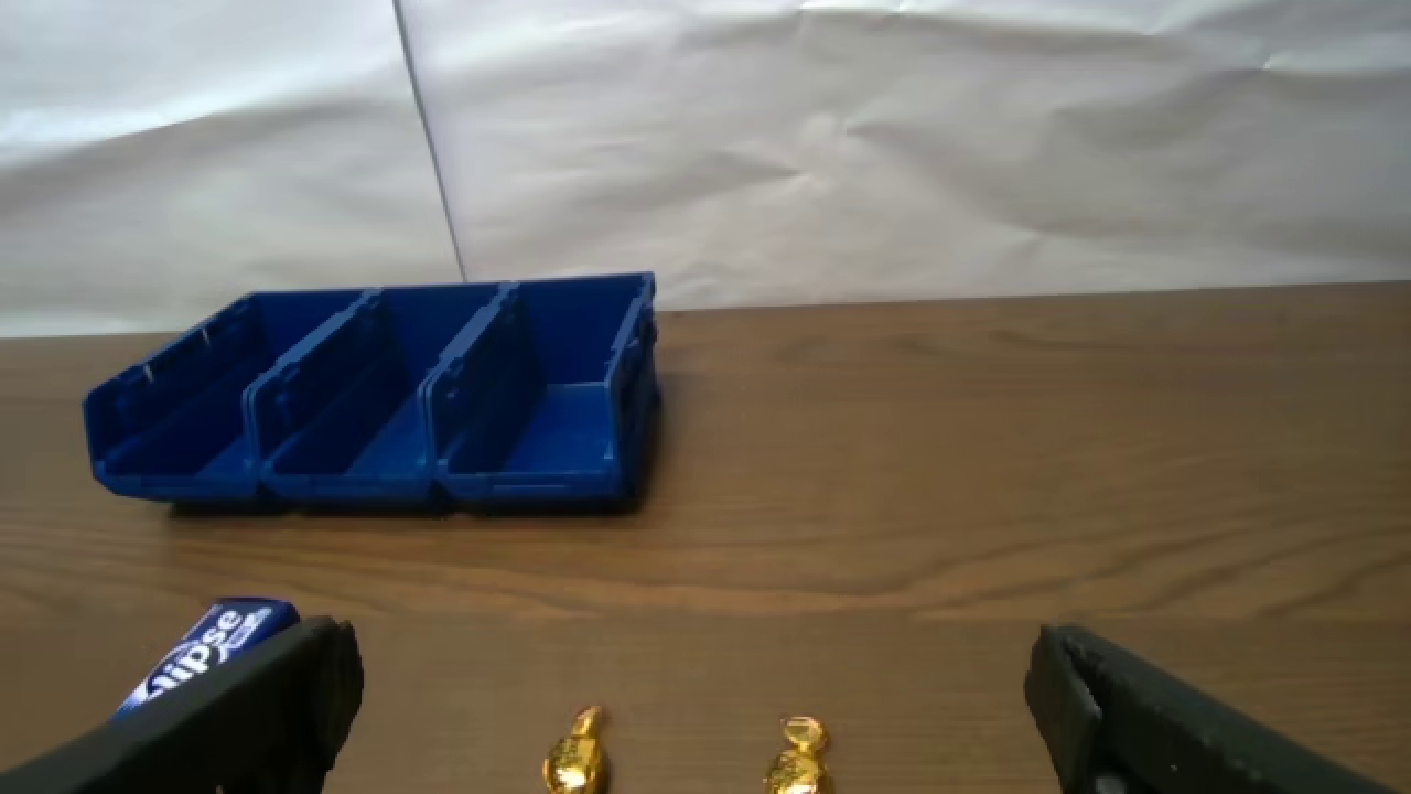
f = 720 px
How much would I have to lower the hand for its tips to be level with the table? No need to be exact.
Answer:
0.17 meters
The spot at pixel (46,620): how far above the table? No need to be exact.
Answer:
0.00 meters
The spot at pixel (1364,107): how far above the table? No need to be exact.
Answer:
0.13 meters
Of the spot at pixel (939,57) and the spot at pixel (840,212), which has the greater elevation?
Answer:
the spot at pixel (939,57)
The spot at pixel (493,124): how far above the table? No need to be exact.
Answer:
0.16 meters
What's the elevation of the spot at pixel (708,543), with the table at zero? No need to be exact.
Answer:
0.00 meters
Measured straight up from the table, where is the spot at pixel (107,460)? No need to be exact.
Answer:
0.05 meters
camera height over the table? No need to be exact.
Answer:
0.25 meters
